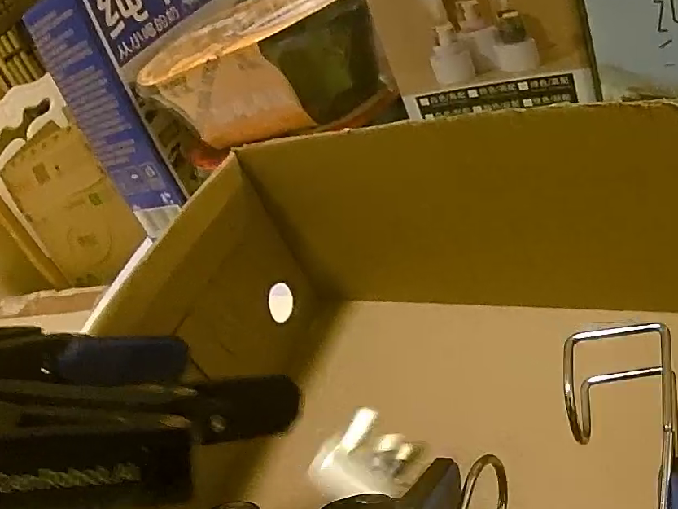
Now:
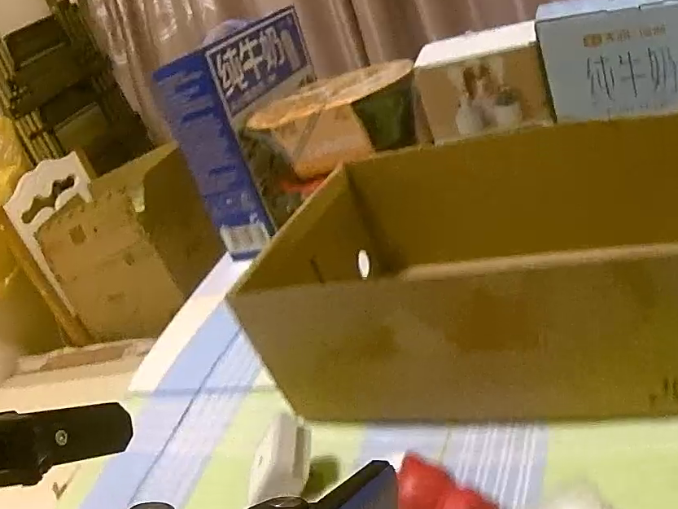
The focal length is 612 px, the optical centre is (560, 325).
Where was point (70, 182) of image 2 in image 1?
[44, 107]
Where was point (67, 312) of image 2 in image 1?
[40, 254]
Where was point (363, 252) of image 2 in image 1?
[280, 284]
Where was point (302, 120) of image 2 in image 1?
[195, 73]
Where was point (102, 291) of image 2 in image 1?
[71, 233]
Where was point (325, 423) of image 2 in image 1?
out of view
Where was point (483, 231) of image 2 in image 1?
[460, 267]
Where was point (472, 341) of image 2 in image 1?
out of view
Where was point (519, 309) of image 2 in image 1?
out of view
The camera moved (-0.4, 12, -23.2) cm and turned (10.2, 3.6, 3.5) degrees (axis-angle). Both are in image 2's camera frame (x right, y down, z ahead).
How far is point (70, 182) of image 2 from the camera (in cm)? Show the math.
In image 1: (44, 107)
Lens distortion: too large to triangulate
Depth ≈ 123.3 cm
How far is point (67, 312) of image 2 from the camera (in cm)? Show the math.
In image 1: (40, 254)
Lens distortion: too large to triangulate
Depth ≈ 118.5 cm
